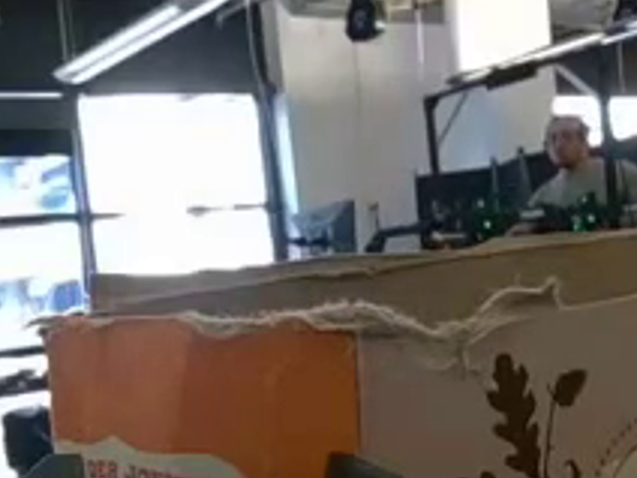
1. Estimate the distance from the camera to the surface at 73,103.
477.3 cm
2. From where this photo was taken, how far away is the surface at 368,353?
11.1 cm
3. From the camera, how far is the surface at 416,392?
11.7 cm
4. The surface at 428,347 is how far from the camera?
11.8 cm
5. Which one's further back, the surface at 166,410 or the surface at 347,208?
the surface at 347,208
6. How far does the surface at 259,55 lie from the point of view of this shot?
516.4 cm
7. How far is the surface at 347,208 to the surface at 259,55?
90.9 cm
